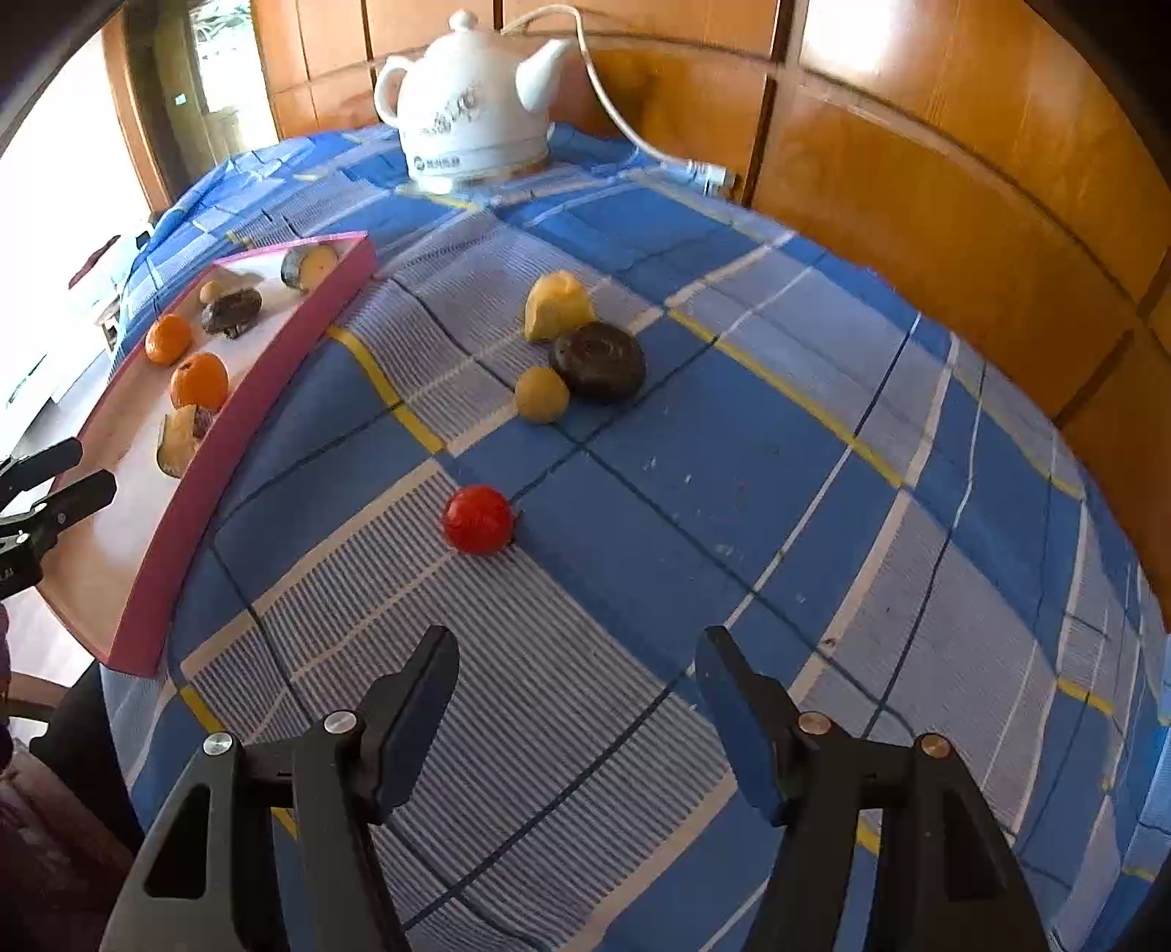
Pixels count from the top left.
- Need the farther of the blue checked cloth and the small red fruit at (477, 517) from the camera. Use a full sentence.
- Between the blue checked cloth and the small red fruit at (477, 517), the object deeper in the scene is the blue checked cloth.
- Any idea how wide the small tan ball-shaped fruit at (542, 395) is? Report lengths in m. Round it. Use a full sentence.
- The width of the small tan ball-shaped fruit at (542, 395) is 0.02 m.
- Looking at the picture, what's the actual width of the dark round fruit at (599, 362)? Report lengths in m. Round it. Use a full sentence.
- The real width of the dark round fruit at (599, 362) is roughly 0.04 m.
- Does a 0.05 m opening suffice to grasp the small red fruit at (477, 517) across its width? Write 1 for yes and 0 for no.
- 1
